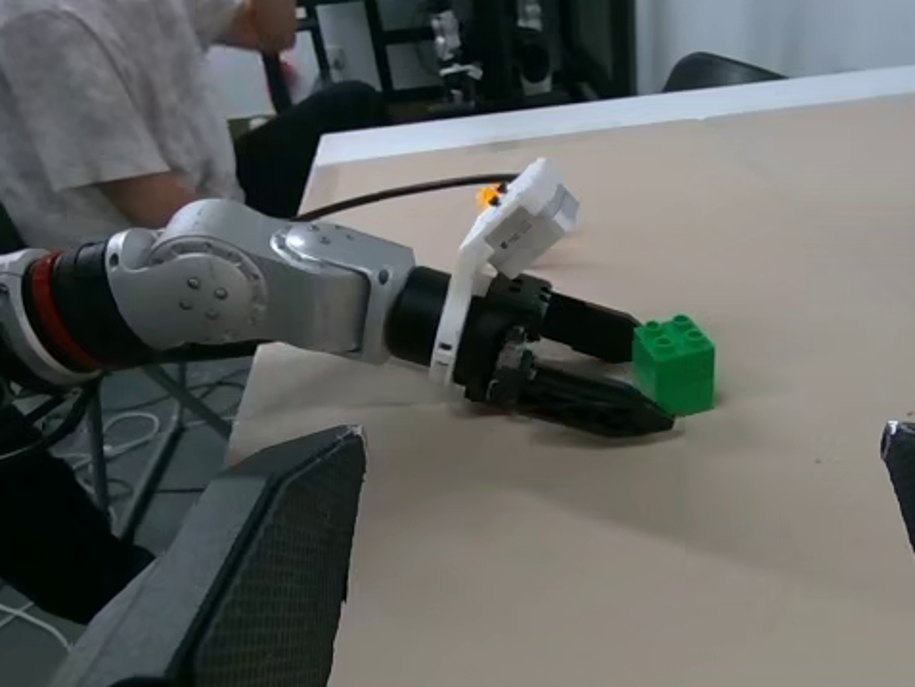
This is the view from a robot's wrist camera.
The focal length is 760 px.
The green cube @ <674, 356> — how wide is it in reality?
roughly 3.8cm

How much distance separates the camera from the green cube @ <674, 356>?
roughly 35.7cm

